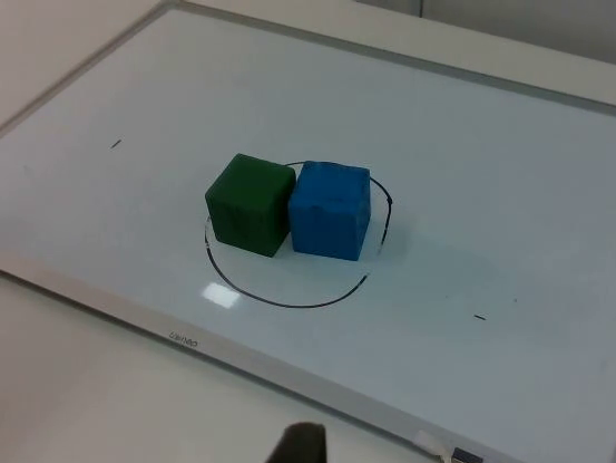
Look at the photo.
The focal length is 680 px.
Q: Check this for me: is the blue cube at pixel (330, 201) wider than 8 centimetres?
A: No.
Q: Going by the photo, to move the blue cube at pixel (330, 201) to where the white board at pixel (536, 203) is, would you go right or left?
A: right
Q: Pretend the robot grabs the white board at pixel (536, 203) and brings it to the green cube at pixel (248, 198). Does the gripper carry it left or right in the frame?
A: left
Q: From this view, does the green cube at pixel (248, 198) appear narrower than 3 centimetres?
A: No.
